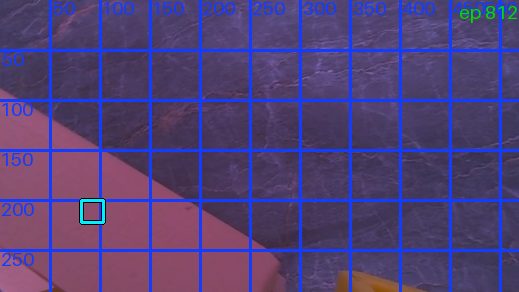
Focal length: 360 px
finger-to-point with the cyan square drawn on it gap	0.042 m
